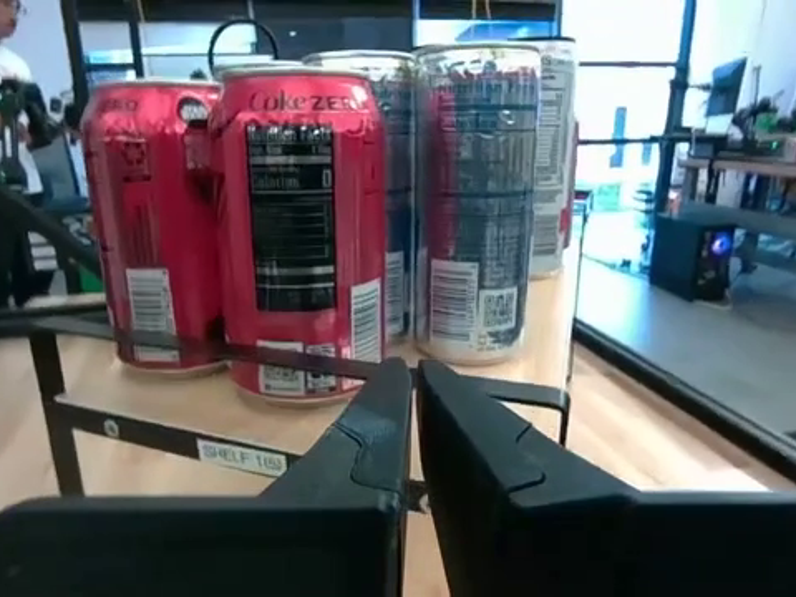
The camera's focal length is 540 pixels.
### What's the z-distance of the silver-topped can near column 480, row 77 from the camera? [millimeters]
214

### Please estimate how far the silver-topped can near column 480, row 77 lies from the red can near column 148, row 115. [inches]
5.1

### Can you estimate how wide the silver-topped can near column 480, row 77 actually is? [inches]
2.0

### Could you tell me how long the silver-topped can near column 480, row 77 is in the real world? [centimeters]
13.6

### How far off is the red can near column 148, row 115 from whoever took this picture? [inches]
7.9

